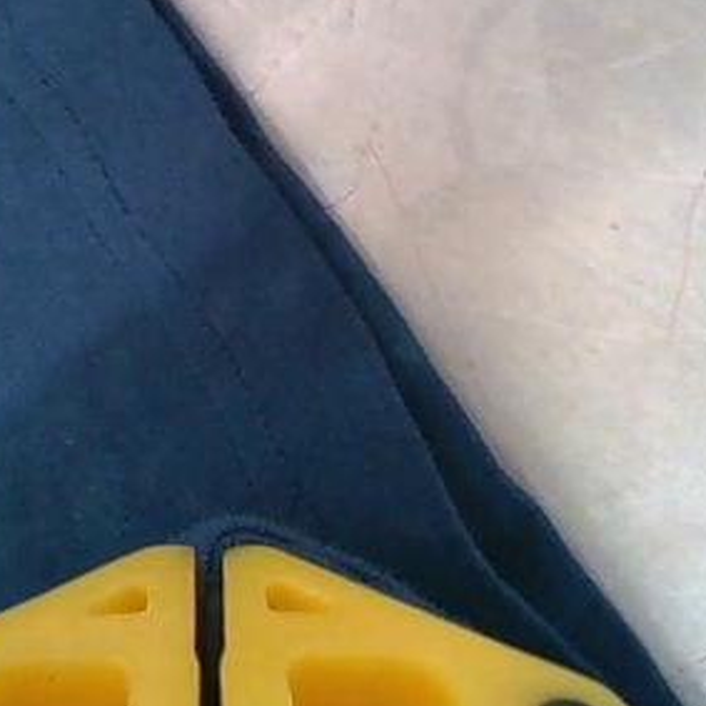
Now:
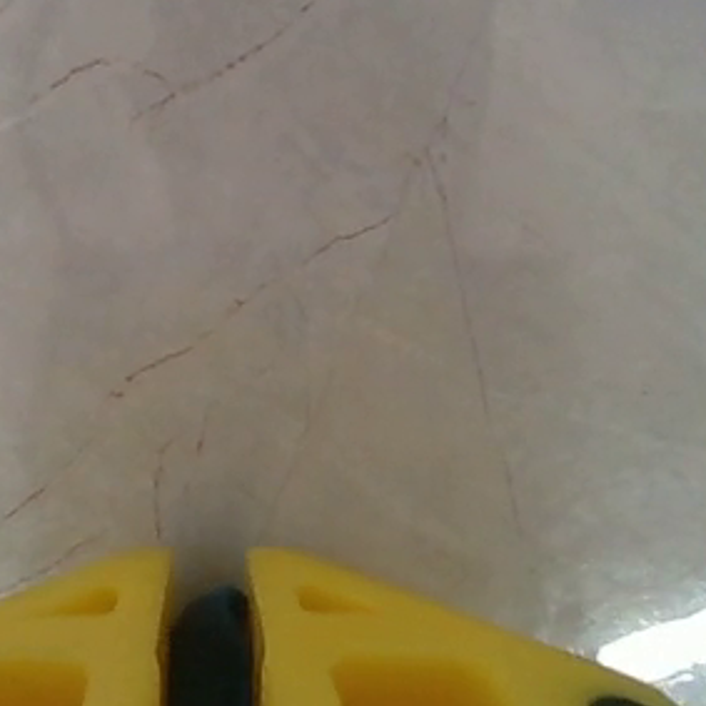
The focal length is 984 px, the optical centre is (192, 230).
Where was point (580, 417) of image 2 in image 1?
[510, 315]
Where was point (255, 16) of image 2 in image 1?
[246, 75]
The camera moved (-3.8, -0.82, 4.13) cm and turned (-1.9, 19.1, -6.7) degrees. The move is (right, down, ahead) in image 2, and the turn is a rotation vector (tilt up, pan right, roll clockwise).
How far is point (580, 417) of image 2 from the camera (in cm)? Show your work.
Match in image 1: (510, 315)
Lens distortion: small
With the camera's turn undone = (510, 315) rotated by (1.9, -19.1, 6.7) degrees = (162, 295)
Shift in x = 162 − 580 = -418 px
Pixels from centre = 162 − 192 = -30 px
Depth = (focal length × move right − pixels from centre × move ahead) / shift = (984 × (-3.8) − (-30) × 4.13) / (-418) = (-3739.2 − (-123.9)) / (-418) = -3615.3 / (-418) = 8.6 cm
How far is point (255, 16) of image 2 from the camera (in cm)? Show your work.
Match in image 1: (246, 75)
Lens distortion: small
With the camera's turn undone = (246, 75) rotated by (1.9, -19.1, 6.7) degrees = (-68, 23)
Shift in x = -68 − 255 = -323 px
Pixels from centre = -68 − 192 = -260 px
Depth = (focal length × move right − pixels from centre × move ahead) / shift = (984 × (-3.8) − (-260) × 4.13) / (-323) = (-3739.2 − (-1073.8)) / (-323) = -2665.4 / (-323) = 8.3 cm
